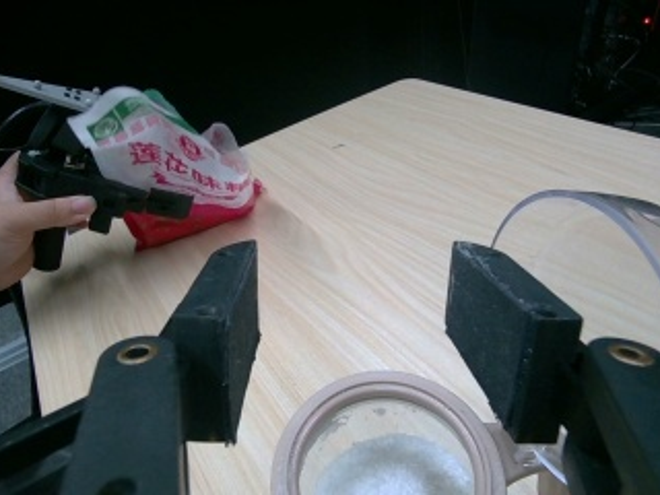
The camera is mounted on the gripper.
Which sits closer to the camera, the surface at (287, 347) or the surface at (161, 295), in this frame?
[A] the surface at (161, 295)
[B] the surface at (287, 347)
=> [B] the surface at (287, 347)
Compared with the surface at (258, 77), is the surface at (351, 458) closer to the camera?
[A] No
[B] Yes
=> [B] Yes
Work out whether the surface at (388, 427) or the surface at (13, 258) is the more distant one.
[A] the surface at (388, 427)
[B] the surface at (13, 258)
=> [B] the surface at (13, 258)
